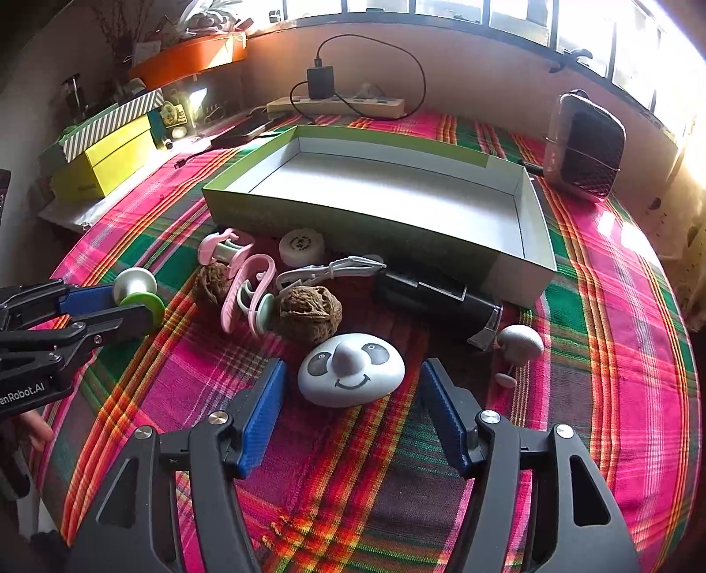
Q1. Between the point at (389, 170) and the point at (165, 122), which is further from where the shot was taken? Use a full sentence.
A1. Comparing how far the point at (165, 122) and the point at (389, 170) are from the camera, the farther is the point at (165, 122).

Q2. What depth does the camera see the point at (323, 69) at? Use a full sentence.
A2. Measured from the camera, the point at (323, 69) is 35.7 centimeters away.

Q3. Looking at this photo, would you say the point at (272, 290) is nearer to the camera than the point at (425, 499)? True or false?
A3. False

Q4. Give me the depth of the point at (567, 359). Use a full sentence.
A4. Seen from the camera, the point at (567, 359) lies at a depth of 12.1 centimeters.

